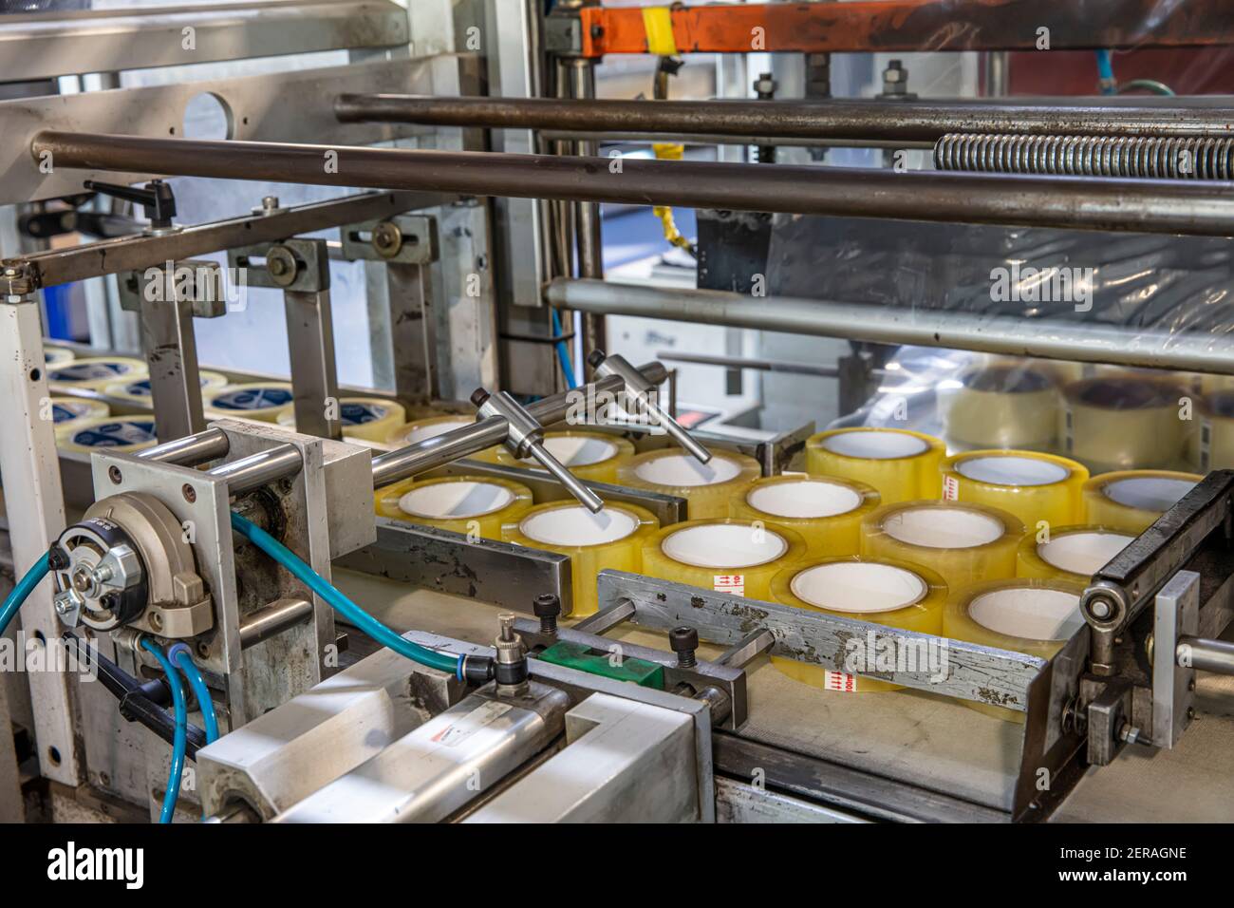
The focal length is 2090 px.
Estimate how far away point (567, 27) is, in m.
1.484
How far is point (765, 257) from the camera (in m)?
1.544
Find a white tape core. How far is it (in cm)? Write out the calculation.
Pixel: (859, 587)
Edge pixels: (789, 584), (928, 588)
Apparent size = sqrt((928 - 789)^2 + (588 - 584)^2) = 139 px
True size ≈ 7.8 cm
Distance from the camera = focal length * true size / apparent size = 2090 * 7.8 / 139 = 117.3 cm
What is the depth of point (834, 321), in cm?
140.6
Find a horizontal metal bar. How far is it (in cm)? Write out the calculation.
Pixel: (827, 637)
Edge pixels: (597, 582), (1031, 682)
Apparent size = sqrt((1031 - 597)^2 + (682 - 582)^2) = 445 px
True size ≈ 22.9 cm
Distance from the camera = focal length * true size / apparent size = 2090 * 22.9 / 445 = 107.6 cm
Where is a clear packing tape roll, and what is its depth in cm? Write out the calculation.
Pixel: (863, 604)
Edge pixels: (772, 657), (945, 586)
Apparent size = sqrt((945 - 772)^2 + (657 - 586)^2) = 187 px
True size ≈ 10.4 cm
Distance from the camera = focal length * true size / apparent size = 2090 * 10.4 / 187 = 116.2 cm
